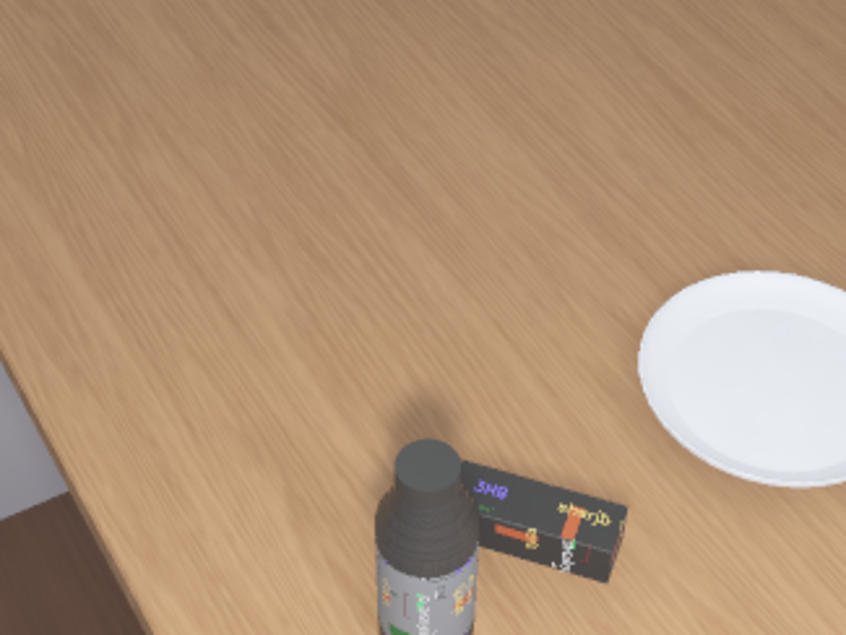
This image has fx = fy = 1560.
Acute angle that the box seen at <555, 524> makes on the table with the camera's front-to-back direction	70 deg
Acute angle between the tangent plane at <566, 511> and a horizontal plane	0 deg
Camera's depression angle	47 deg
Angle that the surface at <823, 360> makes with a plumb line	90 deg
